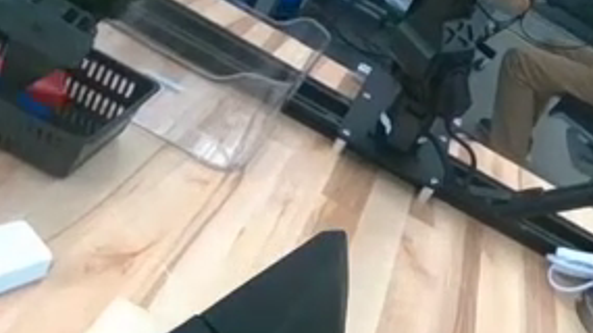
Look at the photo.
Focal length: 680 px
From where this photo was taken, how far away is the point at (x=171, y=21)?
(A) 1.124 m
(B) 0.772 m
(B)
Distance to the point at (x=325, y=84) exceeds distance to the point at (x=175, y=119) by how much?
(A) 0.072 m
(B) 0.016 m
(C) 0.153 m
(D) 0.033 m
(C)
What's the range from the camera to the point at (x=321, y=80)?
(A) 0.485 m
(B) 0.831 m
(B)
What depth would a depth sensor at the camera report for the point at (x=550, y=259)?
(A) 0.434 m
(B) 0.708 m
(B)
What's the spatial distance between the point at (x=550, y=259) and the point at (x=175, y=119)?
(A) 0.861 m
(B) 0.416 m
(B)
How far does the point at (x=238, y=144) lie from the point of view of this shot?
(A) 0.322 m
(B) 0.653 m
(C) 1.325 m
(B)
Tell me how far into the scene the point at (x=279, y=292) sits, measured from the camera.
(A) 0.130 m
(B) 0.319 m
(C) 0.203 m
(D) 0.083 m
(D)
